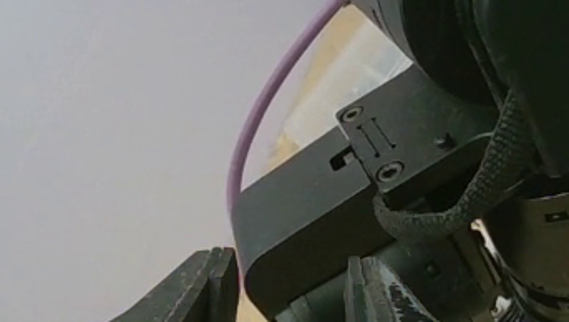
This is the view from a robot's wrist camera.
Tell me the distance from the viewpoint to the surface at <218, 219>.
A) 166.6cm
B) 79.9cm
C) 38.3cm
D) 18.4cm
B) 79.9cm
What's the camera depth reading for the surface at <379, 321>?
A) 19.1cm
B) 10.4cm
B) 10.4cm
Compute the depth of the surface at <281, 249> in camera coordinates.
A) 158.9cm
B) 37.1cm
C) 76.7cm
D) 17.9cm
D) 17.9cm
